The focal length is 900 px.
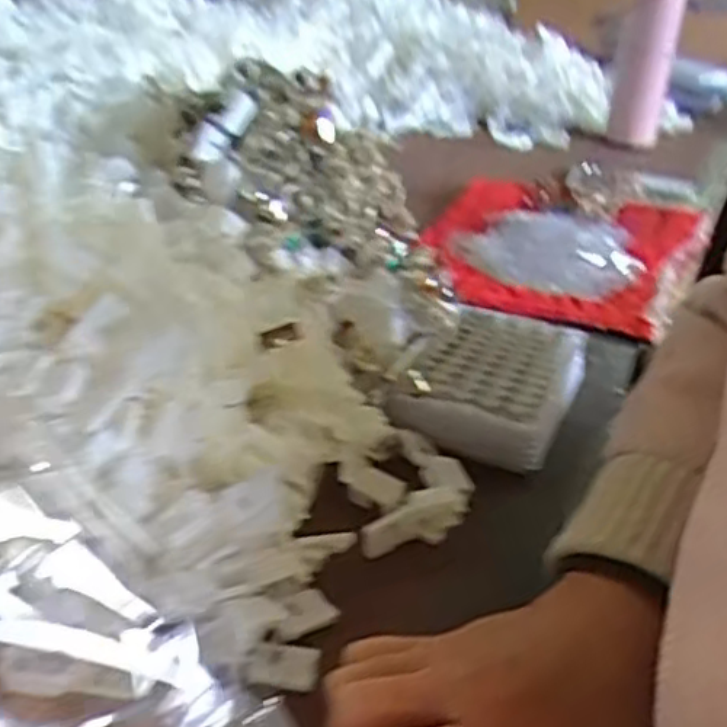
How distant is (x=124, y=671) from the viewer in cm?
35.2

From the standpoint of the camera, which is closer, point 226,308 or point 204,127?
point 226,308

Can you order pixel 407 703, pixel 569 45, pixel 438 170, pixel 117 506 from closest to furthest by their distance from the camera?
pixel 407 703
pixel 117 506
pixel 438 170
pixel 569 45

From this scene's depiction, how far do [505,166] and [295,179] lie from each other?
0.499 meters

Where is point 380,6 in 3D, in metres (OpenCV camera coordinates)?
(0.024, -0.516, 1.278)

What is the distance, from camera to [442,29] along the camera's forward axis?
50.73 inches

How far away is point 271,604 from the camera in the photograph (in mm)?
382

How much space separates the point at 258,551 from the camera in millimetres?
394

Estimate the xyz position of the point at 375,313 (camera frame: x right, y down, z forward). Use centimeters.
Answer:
(0.8, -3.1, 55.7)

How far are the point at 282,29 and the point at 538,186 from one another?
0.431m

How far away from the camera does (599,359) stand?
62.9 centimetres

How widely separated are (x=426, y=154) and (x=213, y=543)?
779 mm

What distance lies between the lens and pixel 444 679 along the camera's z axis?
318 millimetres

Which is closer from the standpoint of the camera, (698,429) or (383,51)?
(698,429)

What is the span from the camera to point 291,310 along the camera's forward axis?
505 mm

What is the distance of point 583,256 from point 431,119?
461mm

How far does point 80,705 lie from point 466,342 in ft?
1.028

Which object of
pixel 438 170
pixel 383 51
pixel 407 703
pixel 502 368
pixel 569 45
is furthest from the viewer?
pixel 569 45

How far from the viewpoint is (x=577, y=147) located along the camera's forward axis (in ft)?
3.544

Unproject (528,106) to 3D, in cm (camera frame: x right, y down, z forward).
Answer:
(22.6, -35.1, 121.8)

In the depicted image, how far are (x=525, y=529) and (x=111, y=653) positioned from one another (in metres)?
0.245

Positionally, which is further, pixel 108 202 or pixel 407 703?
pixel 108 202

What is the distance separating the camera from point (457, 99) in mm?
1192
